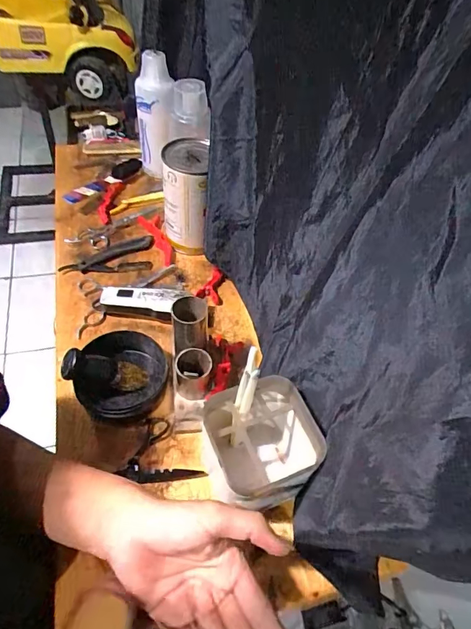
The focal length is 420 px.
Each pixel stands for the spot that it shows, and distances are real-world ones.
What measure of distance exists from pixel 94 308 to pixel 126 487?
0.28 metres

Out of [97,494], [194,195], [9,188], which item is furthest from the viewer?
[9,188]

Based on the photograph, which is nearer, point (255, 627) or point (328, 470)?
point (255, 627)

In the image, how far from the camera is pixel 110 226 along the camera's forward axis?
654 millimetres

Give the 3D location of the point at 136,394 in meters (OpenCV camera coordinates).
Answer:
(-0.112, 0.091, 0.476)

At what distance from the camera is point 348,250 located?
0.29 metres

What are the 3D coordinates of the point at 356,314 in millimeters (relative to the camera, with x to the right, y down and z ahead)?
(85, 0, 294)

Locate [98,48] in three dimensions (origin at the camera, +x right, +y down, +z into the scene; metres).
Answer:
(-0.469, -0.914, 1.438)

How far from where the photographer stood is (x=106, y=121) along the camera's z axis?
141.6 centimetres

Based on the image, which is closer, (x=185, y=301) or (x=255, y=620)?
(x=255, y=620)

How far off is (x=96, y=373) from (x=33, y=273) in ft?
5.17

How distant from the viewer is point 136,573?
0.30 metres

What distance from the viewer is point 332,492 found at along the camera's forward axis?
0.33m

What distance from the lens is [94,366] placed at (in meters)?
0.44

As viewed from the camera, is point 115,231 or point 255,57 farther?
point 115,231

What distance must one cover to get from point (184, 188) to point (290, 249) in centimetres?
21.0

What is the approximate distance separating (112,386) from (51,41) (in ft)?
4.97

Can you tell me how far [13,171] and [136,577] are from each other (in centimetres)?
237.8

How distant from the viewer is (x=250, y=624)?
0.29 m

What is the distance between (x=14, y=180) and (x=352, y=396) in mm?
2330

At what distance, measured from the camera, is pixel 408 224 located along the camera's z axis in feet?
0.76

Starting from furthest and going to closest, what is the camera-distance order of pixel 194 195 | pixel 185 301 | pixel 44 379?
pixel 44 379 > pixel 194 195 > pixel 185 301

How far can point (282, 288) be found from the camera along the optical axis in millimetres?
443
